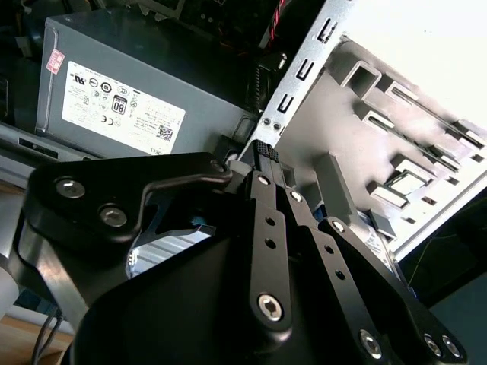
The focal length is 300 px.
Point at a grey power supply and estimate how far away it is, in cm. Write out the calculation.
Location: (134, 85)
Endpoints: (40, 83), (246, 83)
Apparent span = 246 − 40 = 206 px
Actual span ≈ 14.4 cm
Depth = focal length × actual span / apparent span = 300 × 14.4 / 206 = 21.0 cm
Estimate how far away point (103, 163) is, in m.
0.087
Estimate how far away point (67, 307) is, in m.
0.067
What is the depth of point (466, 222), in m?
1.463
